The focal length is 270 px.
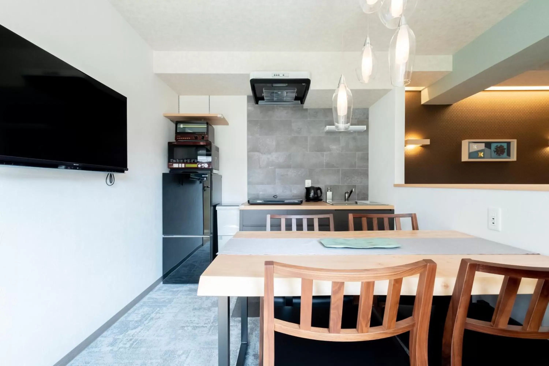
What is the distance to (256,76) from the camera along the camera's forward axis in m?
2.64

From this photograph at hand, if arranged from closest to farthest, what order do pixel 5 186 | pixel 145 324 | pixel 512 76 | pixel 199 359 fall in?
pixel 5 186 < pixel 199 359 < pixel 145 324 < pixel 512 76

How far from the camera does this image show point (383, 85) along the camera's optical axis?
9.65 ft

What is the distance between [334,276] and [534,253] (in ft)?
4.07

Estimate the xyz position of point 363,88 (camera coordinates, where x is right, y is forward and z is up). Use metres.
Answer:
(0.99, 2.98, 1.05)

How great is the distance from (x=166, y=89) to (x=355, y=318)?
309 cm

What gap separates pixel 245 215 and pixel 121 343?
157 cm

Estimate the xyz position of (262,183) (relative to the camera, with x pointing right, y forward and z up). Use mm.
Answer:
(-169, 3674, -6)

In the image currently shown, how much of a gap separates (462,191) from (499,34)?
1.46 meters

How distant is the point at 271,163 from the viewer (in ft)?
12.1

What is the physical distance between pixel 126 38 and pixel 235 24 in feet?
3.02

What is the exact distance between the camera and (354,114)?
12.0 ft

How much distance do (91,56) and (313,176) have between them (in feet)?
8.86

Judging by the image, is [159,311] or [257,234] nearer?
[257,234]

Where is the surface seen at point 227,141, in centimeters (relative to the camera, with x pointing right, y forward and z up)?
(-63, 365, 57)

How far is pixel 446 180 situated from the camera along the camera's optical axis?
3588 millimetres

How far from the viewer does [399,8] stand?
1208mm

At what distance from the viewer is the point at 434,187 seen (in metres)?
2.24

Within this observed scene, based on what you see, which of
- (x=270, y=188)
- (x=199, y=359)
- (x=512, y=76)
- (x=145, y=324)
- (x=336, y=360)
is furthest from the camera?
(x=270, y=188)

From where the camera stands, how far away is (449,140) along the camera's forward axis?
3.59 meters

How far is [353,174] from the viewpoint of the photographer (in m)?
3.71

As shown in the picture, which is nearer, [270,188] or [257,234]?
[257,234]

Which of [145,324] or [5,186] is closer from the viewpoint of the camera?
[5,186]
